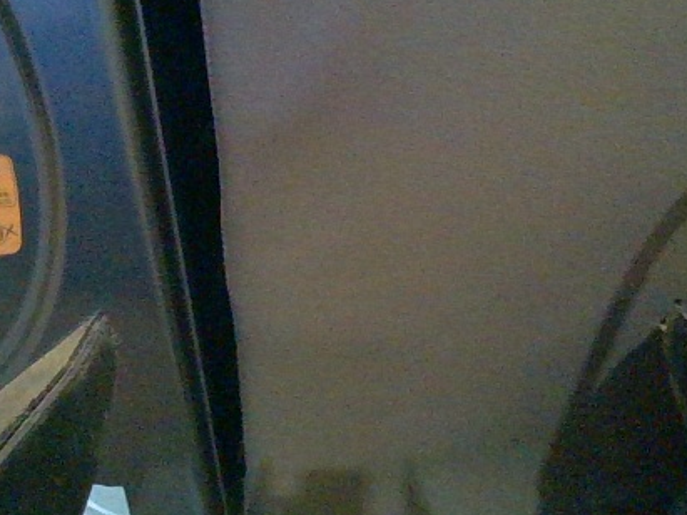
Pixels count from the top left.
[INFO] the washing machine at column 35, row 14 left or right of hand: left
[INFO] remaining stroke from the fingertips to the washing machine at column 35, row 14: 21 cm
